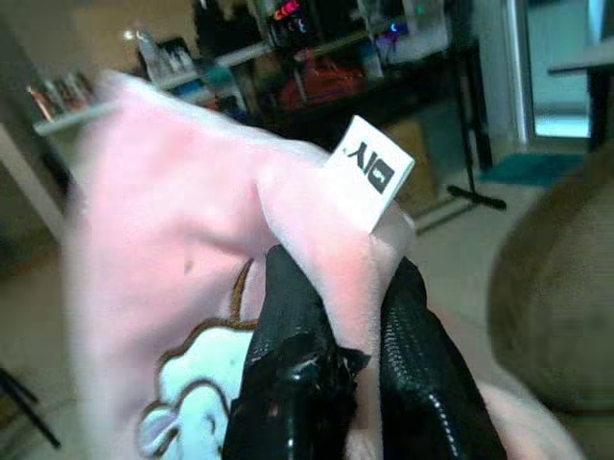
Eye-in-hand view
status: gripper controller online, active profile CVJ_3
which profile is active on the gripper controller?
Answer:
the active profile is CVJ_3.
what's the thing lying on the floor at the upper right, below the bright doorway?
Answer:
a teal mat
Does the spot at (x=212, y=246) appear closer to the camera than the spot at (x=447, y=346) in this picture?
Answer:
No
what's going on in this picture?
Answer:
a black gripper is holding up a piece of soft pink fabric in a room with a cluttered desk and shelf blurred in the background.
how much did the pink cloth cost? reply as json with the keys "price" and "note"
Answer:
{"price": null, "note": "can't tell the price from the photo"}
